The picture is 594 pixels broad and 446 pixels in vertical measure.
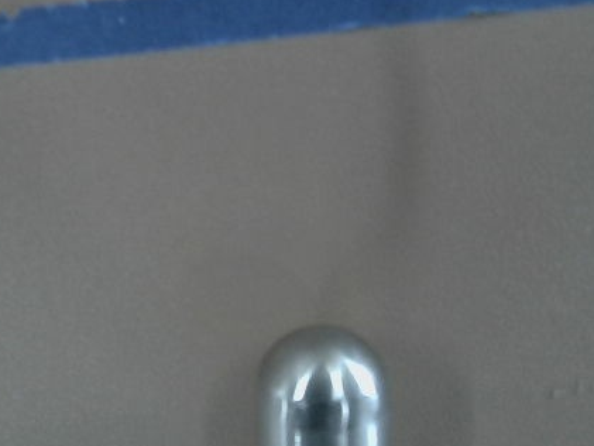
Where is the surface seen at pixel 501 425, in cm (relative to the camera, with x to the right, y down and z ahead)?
(4.5, 4.5, 14.5)

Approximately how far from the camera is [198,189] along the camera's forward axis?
0.426 ft

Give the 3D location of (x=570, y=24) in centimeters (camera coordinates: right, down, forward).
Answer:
(5.0, -3.6, 12.4)

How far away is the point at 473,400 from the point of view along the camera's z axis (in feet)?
0.469

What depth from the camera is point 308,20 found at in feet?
0.401

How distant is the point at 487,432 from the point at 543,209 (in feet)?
0.168

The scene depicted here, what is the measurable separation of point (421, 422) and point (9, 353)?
0.091 metres

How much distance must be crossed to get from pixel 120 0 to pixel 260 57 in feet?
0.088

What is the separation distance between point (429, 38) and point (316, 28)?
21mm

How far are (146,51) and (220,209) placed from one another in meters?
0.033

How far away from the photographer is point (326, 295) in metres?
0.136

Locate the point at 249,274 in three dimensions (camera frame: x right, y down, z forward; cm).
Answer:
(-1.0, 1.1, 13.5)

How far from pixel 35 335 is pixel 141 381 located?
0.081ft

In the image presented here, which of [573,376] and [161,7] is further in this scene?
[573,376]

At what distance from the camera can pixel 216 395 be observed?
0.464 ft

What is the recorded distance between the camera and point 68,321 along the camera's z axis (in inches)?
5.36

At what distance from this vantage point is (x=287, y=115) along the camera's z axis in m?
0.127

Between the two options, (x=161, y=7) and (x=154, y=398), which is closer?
(x=161, y=7)

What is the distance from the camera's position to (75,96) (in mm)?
125

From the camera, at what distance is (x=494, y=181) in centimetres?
13.1
